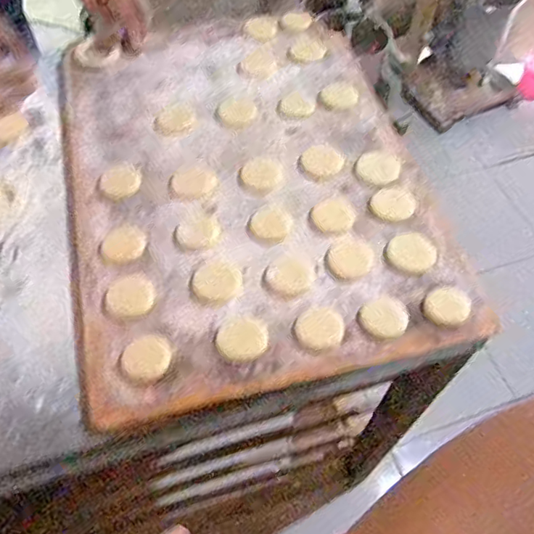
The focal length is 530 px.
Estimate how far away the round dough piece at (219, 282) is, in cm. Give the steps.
Edge pixels: (190, 281), (242, 281)
Real span ≈ 5.8 cm
Span in pixels = 242 - 190 = 52 px
Depth = focal length × real span / span in pixels = 530 × 5.8 / 52 = 59.1 cm
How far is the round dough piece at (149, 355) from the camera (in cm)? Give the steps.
Edge pixels: (120, 358), (172, 358)
Real span ≈ 5.4 cm
Span in pixels = 172 - 120 = 52 px
Depth = focal length × real span / span in pixels = 530 × 5.4 / 52 = 55.0 cm
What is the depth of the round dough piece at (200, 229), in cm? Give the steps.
Edge pixels: (174, 232), (221, 232)
Real span ≈ 5.5 cm
Span in pixels = 221 - 174 = 47 px
Depth = focal length × real span / span in pixels = 530 × 5.5 / 47 = 62.0 cm
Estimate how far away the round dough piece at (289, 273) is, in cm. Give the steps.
Edge pixels: (263, 276), (315, 276)
Real span ≈ 5.8 cm
Span in pixels = 315 - 263 = 52 px
Depth = focal length × real span / span in pixels = 530 × 5.8 / 52 = 59.1 cm
